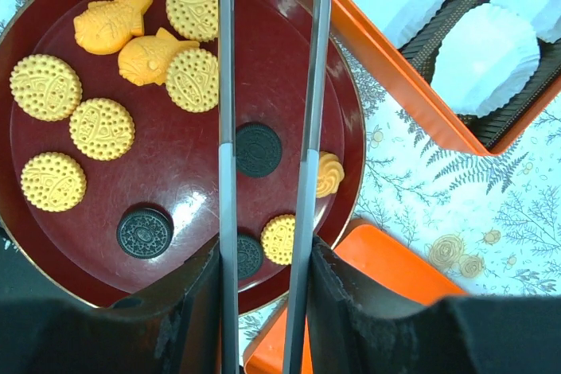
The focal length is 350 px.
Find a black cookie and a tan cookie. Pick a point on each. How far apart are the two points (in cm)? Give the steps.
Black cookie: at (144, 227), depth ~ 29.2 cm
Tan cookie: at (193, 67), depth ~ 26.5 cm
Difference across the image ~ 13.5 cm
Depth difference = 29.2 - 26.5 = 2.7 cm
Straight-line distance = sqrt(difference across the image**2 + depth difference**2) = sqrt(13.5**2 + 2.7**2) = 13.8 cm
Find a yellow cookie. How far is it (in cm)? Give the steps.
Location: (45, 85)
Opposite edges: (23, 109), (68, 64)
Apparent size = sqrt((68 - 23)**2 + (109 - 64)**2) = 64 px
True size ~ 4.8 cm
Depth = focal length * true size / apparent size = 350 * 4.8 / 64 = 26.2 cm
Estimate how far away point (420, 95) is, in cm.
27.3
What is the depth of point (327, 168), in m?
0.309
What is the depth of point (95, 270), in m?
0.308
